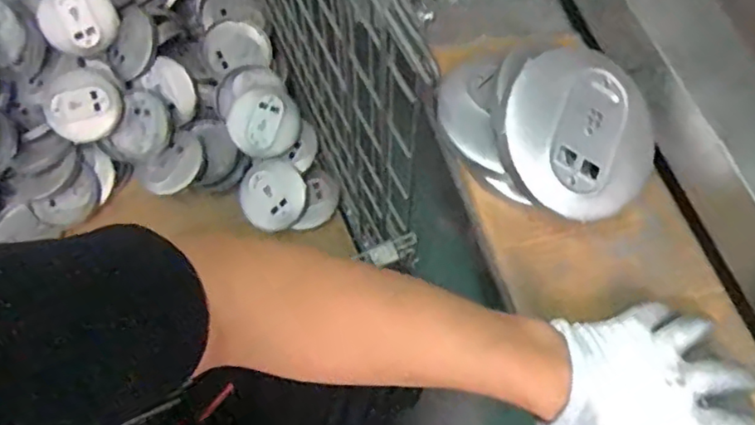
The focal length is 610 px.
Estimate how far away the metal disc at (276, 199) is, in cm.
115.1
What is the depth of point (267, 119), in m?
1.150
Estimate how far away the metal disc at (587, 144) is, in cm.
47.4
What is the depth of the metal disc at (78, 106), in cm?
112.7
